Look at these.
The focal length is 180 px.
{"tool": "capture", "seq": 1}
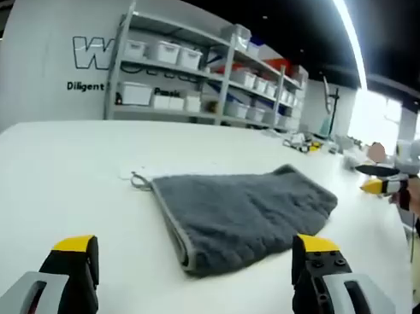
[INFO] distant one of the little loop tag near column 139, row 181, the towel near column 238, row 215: the little loop tag
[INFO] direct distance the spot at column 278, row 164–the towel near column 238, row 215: 18 in
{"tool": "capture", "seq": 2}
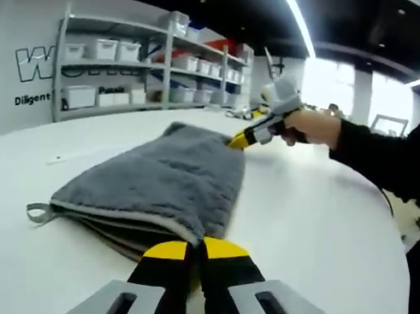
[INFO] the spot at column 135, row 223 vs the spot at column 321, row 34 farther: the spot at column 321, row 34
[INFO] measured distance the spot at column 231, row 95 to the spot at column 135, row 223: 181 in
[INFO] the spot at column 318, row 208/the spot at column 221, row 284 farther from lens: the spot at column 318, row 208
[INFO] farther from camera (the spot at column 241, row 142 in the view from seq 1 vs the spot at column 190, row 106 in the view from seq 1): the spot at column 190, row 106 in the view from seq 1
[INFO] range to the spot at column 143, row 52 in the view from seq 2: 99 in
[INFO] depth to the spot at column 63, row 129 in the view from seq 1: 20 in
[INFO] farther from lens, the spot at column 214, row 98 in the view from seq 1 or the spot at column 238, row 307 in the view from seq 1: the spot at column 214, row 98 in the view from seq 1
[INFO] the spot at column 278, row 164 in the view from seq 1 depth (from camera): 25 in
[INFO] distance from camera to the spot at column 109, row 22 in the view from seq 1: 65 in
